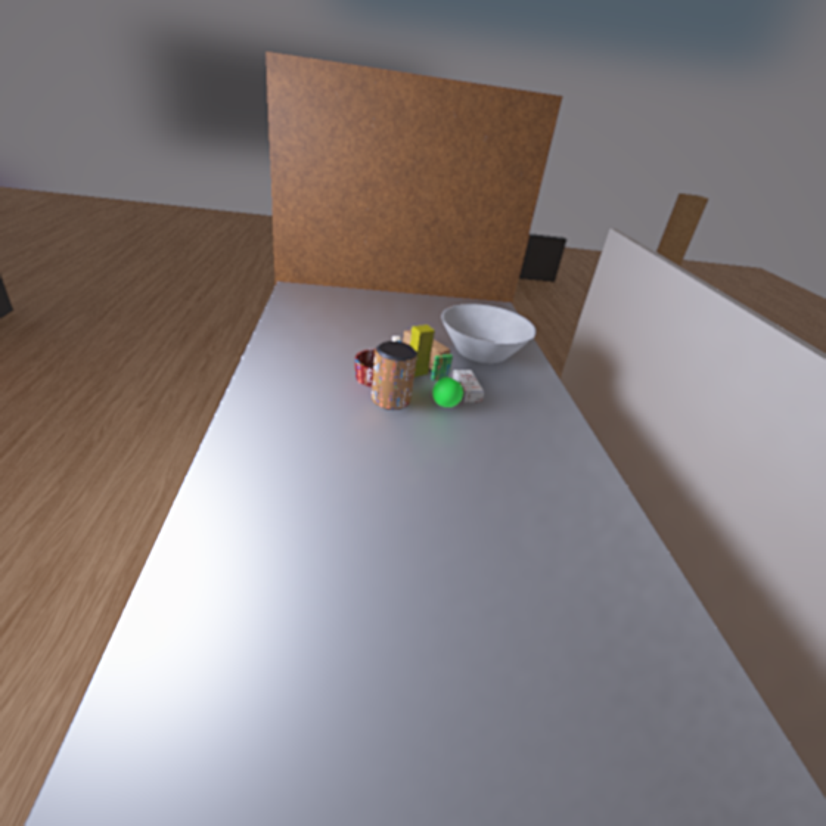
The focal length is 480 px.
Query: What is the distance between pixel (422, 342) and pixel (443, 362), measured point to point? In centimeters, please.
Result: 5.9 cm
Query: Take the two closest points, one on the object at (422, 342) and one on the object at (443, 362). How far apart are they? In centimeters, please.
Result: 1.7 cm
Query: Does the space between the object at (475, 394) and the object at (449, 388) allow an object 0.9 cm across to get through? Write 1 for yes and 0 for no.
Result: 1
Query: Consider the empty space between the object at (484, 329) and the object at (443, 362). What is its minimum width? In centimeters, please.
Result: 6.7 cm
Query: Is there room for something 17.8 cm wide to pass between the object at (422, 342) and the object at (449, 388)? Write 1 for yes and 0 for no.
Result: 0
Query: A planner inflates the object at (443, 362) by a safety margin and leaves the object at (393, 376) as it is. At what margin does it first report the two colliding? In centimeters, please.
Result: 8.7 cm
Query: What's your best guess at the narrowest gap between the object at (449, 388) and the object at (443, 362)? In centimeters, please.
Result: 6.2 cm
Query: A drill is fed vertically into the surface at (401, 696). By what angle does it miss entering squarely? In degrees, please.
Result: 0 degrees
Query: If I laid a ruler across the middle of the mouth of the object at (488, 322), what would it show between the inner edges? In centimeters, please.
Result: 21.1 cm
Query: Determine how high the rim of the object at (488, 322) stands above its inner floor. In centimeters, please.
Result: 6.7 cm
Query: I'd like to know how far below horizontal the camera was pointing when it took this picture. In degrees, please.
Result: 34 degrees
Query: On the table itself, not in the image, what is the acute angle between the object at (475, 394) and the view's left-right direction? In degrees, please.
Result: 78 degrees
